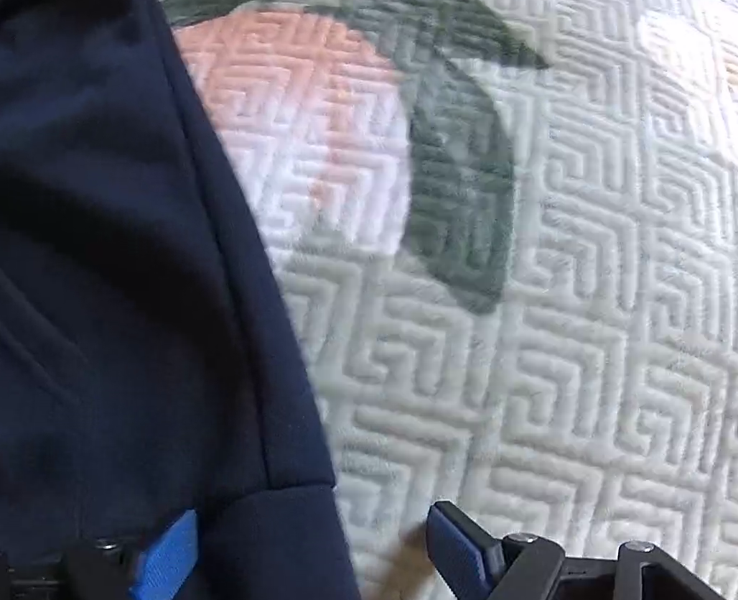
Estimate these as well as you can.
Query: what depth is the point at (20, 288) at
Answer in centimetres. Round it. Digits only.
Result: 19
Query: is pixel (698, 120) closer than 41 cm to the camera
(Y/N)
Result: Y
Query: Quick one: depth of pixel (185, 312), in centimetres? Round it. Digits only.
Result: 17
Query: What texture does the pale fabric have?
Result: It has a raised, maze-like pattern of angular spiral lines.
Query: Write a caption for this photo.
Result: A robot gripper hovers over a dark navy garment lying on a quilted floral cover.
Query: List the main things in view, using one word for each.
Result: Garment, bedspread, gripper
